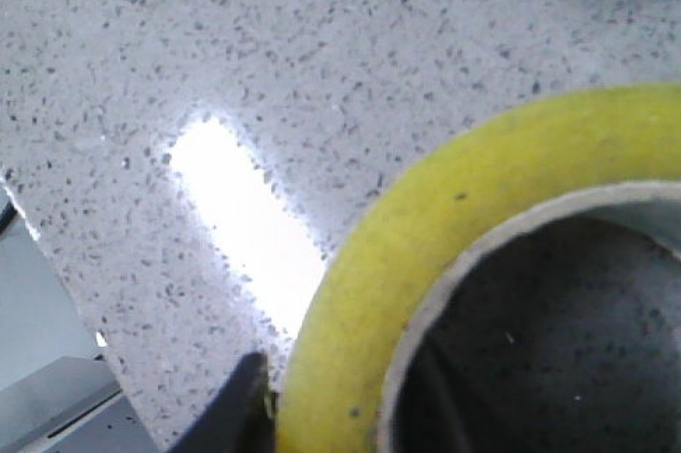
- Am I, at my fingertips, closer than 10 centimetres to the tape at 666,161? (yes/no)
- Yes
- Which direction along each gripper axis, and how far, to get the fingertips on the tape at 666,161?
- Right: 4.9 centimetres, then up: 4.0 centimetres, then forward: 0.6 centimetres
